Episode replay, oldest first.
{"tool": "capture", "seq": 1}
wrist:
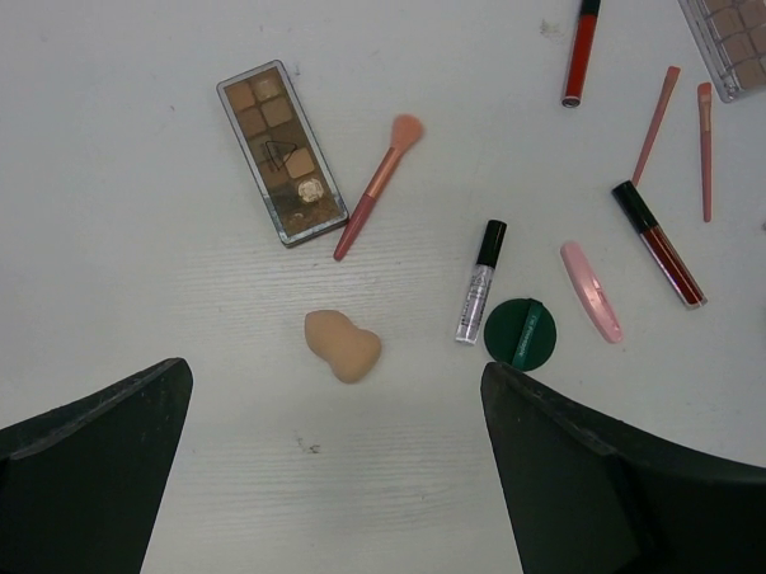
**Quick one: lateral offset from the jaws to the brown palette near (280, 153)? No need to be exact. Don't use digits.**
Two inches left

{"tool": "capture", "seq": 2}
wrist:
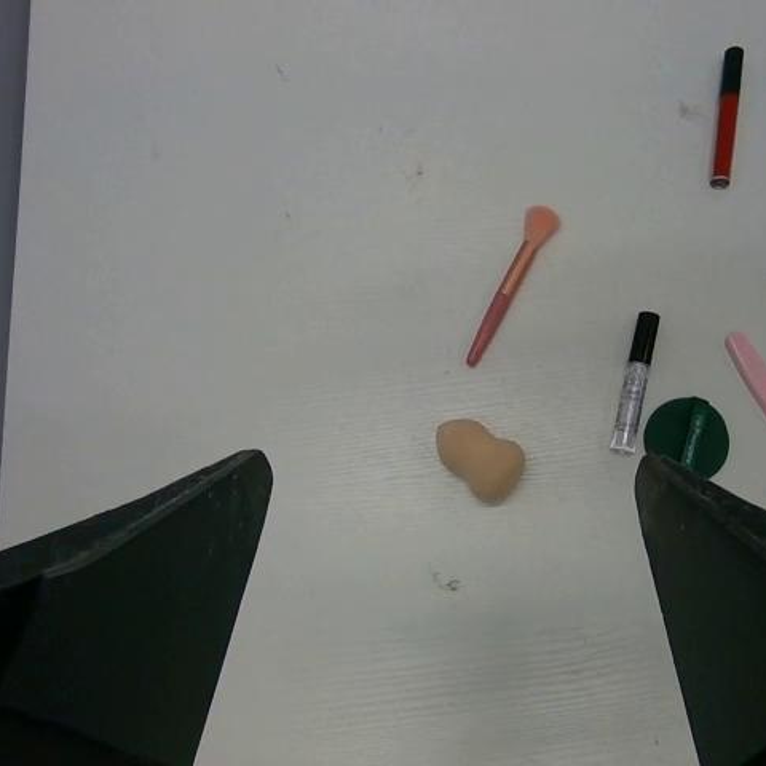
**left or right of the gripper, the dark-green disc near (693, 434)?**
Right

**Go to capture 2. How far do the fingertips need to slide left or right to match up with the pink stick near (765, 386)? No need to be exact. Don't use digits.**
Seven inches right

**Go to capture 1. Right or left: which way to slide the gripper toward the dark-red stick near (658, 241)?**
Right

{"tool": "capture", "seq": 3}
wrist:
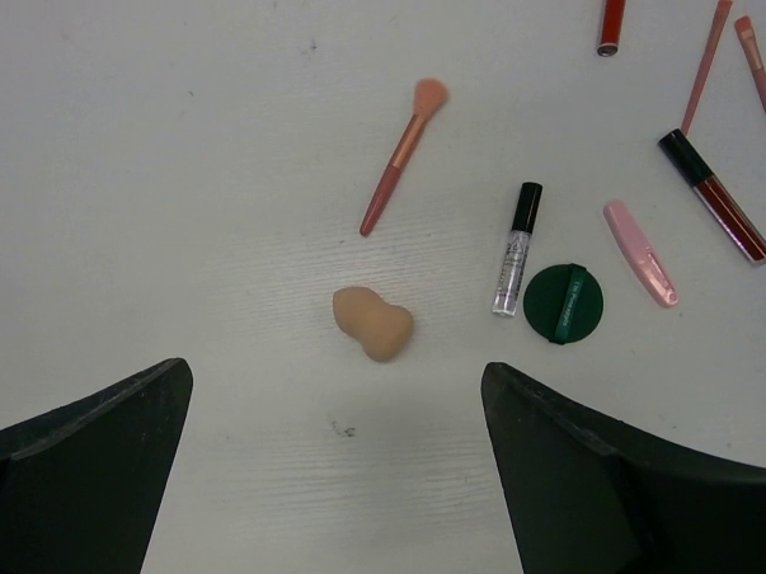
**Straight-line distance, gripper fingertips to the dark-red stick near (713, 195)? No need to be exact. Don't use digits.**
Twelve inches

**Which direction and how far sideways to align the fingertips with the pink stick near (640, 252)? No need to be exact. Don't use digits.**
Eight inches right

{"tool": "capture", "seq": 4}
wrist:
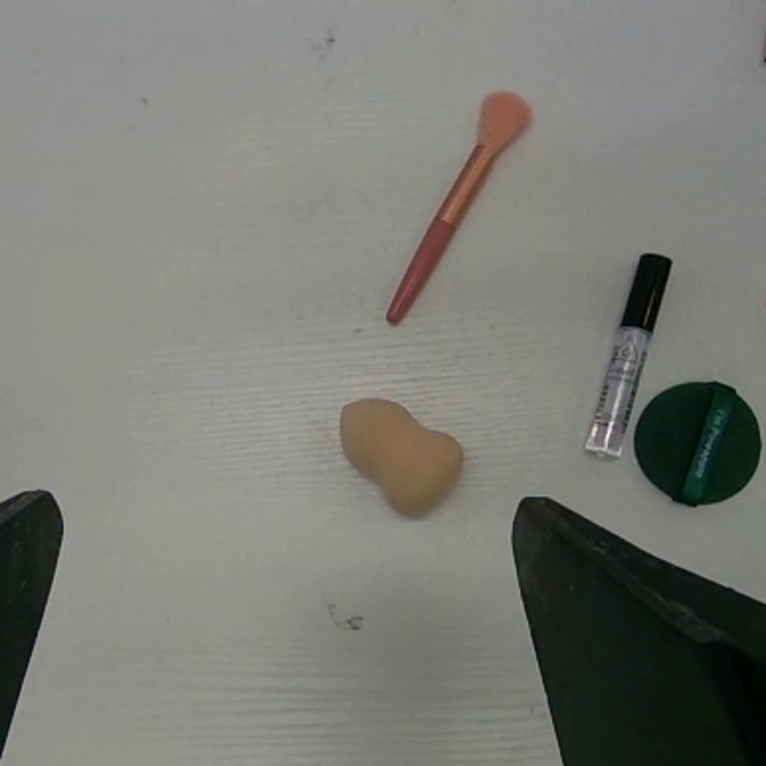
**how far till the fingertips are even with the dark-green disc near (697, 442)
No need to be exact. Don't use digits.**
Five inches

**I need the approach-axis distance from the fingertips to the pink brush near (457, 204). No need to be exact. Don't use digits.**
Eight inches

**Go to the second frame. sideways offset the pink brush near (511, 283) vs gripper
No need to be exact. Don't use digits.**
One inch right

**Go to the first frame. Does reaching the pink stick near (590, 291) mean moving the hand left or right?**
Right

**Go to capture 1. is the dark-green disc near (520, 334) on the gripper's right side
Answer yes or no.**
Yes

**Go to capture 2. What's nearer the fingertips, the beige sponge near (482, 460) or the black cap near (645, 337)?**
The beige sponge

